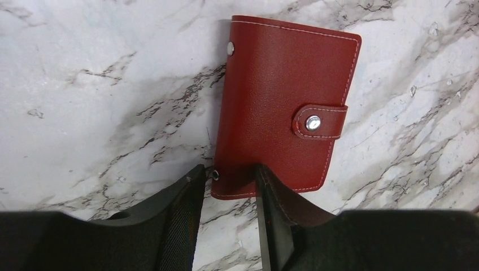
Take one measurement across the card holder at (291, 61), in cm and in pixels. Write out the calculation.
True size: about 7.5 cm
Edge pixels: (221, 105), (343, 121)
Size in pixels = sqrt((343 - 221)^2 + (121 - 105)^2) = 123 px
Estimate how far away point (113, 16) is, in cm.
11.3
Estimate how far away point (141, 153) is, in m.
0.137
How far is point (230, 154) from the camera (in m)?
0.138
